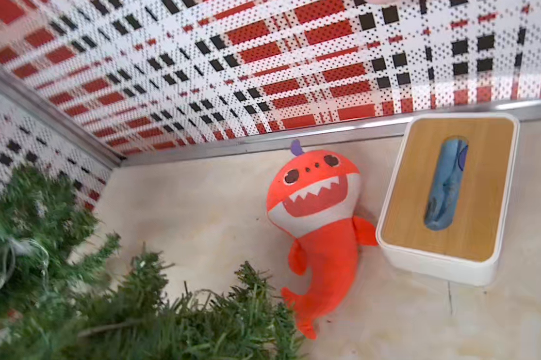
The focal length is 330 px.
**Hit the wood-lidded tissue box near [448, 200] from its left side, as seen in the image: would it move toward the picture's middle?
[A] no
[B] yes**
[A]

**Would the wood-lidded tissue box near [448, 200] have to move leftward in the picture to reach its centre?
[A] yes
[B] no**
[A]

